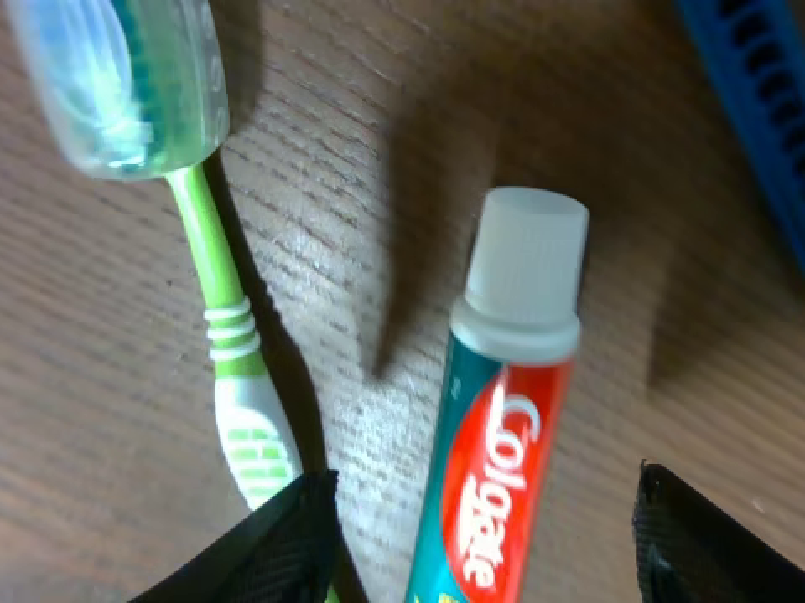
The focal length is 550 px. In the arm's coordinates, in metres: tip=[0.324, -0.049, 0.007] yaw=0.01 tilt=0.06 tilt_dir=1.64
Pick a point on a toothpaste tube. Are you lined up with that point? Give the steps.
Toothpaste tube: pixel (515, 327)
Where the gripper would land: (468, 494)
Error right in the image ≈ 0.007 m
Error up in the image ≈ 0.031 m
Image right, in the arm's axes = (cos(yaw), sin(yaw)) = (cos(0.01), sin(0.01)) = (1.000, 0.010)
Image up, in the arm's axes = (-sin(yaw), cos(yaw)) = (-0.010, 1.000)
Move = error right × image right + error up × image up = 0.007 × (1.000, 0.010) + 0.031 × (-0.010, 1.000) = (0.007, 0.031) m
New position = tip + move = (0.324, -0.049) + (0.007, 0.031) = (0.331, -0.018) m
Length of the move = √(0.007² + 0.031²) = 0.032 m
Lined up (within 0.02 m)? 0.032 ≥ 0.02, so no
